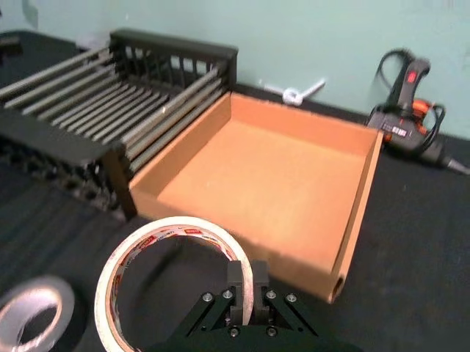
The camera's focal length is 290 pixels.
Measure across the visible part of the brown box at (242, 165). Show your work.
Real size ≈ 20.1 cm
Opposite edges: (178, 136), (361, 220)
Apparent size = √((361 − 178)² + (220 − 136)²) = 201 px
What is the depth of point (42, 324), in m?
0.213
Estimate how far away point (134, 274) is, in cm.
24.3
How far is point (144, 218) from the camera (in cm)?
28.6
